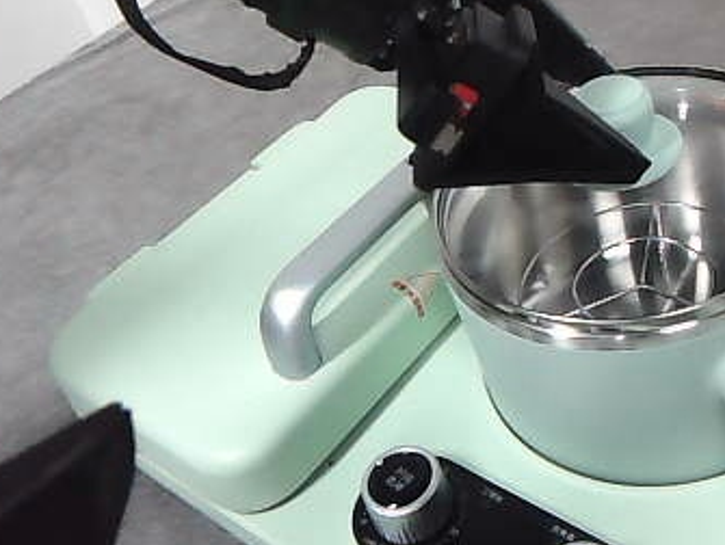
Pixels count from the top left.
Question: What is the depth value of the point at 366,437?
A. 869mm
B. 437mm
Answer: B. 437mm

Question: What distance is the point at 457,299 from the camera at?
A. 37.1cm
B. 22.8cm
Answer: A. 37.1cm

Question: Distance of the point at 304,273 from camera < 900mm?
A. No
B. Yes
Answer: B. Yes

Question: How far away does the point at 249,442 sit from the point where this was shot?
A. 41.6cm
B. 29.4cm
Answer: A. 41.6cm

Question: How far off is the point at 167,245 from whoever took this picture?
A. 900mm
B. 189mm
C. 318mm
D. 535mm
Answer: D. 535mm

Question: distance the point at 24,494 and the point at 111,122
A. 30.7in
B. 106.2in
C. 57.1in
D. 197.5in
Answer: A. 30.7in

